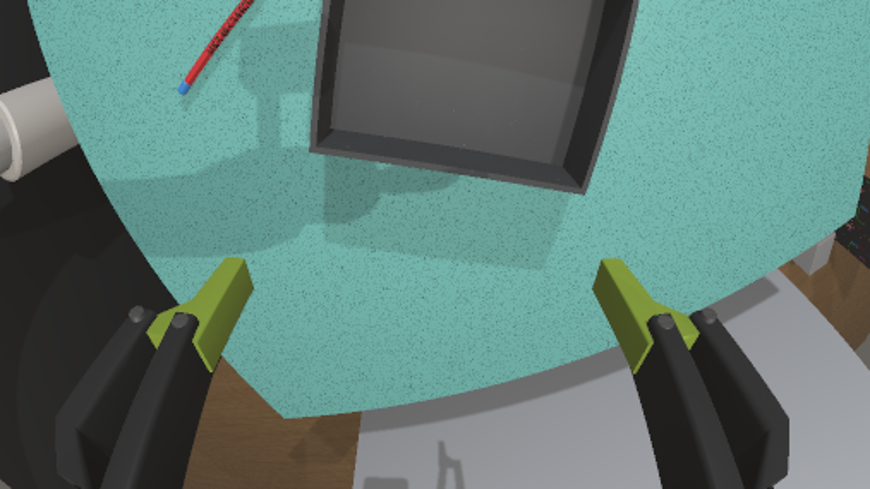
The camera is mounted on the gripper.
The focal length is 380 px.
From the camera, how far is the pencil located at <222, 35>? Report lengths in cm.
Looking through the camera, the pencil located at <222, 35> is about 20 centimeters away.
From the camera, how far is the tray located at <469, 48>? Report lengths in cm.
Looking through the camera, the tray located at <469, 48> is about 21 centimeters away.
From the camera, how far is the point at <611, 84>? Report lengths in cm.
Looking through the camera, the point at <611, 84> is about 18 centimeters away.
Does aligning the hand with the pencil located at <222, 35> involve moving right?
No.
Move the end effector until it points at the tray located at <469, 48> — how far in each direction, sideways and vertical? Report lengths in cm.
Getting the TCP in line with the tray located at <469, 48> takes 3 centimeters to the right and 5 centimeters up.
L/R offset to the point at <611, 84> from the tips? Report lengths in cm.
The lateral offset of the point at <611, 84> from the gripper fingertips is 10 centimeters to the right.
